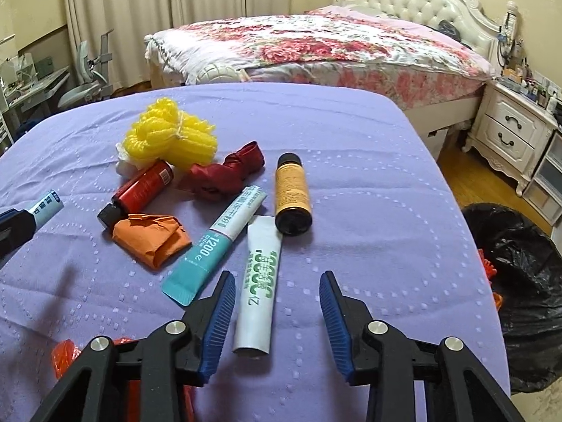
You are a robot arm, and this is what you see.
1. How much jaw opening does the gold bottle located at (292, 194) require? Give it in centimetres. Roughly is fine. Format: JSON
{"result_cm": 2}
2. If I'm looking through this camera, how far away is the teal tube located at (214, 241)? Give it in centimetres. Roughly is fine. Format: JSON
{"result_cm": 16}
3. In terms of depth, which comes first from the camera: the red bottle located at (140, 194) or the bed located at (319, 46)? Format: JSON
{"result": "red bottle"}
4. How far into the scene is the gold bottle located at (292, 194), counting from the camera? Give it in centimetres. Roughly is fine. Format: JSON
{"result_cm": 16}
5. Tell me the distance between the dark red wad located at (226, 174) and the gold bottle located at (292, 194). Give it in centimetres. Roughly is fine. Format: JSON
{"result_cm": 5}
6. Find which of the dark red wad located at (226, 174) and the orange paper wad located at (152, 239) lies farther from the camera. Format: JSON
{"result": "dark red wad"}
